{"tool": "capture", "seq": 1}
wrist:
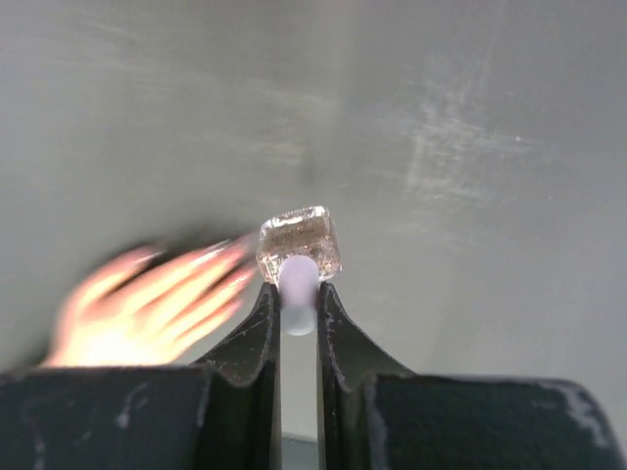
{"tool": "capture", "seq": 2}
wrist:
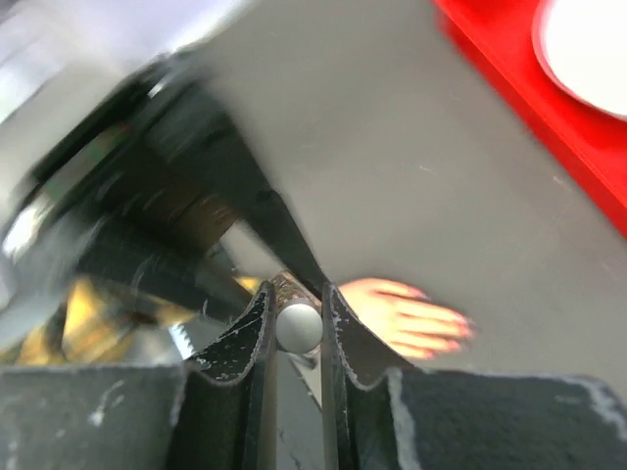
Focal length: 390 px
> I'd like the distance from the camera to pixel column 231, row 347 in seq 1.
3.4 inches, roughly.
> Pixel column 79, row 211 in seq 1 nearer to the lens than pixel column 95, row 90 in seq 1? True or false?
False.
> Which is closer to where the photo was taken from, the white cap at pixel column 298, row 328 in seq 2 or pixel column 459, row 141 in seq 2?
Going with the white cap at pixel column 298, row 328 in seq 2.
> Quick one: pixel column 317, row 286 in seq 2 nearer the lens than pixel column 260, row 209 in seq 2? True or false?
False.
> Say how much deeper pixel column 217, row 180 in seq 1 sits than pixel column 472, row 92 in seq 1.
Roughly 1.5 inches farther from the camera.
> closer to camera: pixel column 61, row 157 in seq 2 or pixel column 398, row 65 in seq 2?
It's pixel column 61, row 157 in seq 2.
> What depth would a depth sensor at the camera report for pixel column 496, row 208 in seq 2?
18.8 inches from the camera.
